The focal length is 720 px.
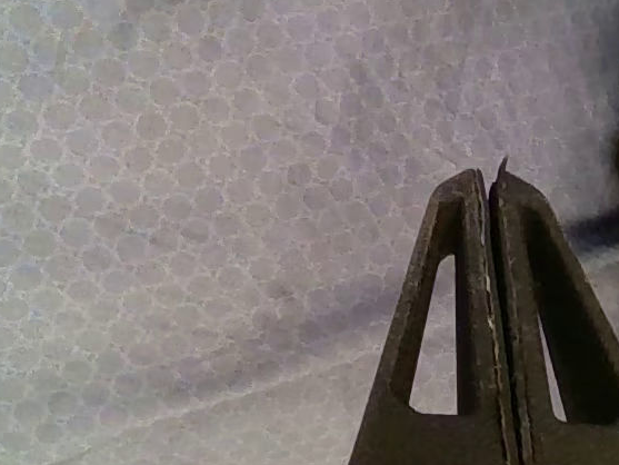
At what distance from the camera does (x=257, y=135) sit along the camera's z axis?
0.200 m

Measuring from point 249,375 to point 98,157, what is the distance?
7.7cm

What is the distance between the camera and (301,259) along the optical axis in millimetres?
213

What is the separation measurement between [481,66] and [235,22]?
0.074 m

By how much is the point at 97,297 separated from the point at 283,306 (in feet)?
0.166

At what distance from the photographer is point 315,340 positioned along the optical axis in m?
0.223

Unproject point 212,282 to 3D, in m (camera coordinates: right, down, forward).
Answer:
(-0.026, 0.014, 0.208)

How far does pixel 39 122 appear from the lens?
7.27 inches

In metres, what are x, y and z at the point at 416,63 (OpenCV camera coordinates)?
(0.031, -0.049, 0.207)

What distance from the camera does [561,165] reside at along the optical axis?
0.224m

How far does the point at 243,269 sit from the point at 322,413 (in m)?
0.058

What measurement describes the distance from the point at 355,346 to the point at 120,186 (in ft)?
0.279

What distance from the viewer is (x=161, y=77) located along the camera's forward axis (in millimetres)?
189

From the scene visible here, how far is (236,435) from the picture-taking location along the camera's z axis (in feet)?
0.753

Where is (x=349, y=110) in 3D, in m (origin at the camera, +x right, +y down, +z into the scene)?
(0.012, -0.034, 0.205)

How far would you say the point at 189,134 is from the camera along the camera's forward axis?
0.195 m

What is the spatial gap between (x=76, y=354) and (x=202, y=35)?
9.1 centimetres

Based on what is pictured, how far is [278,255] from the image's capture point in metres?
0.211
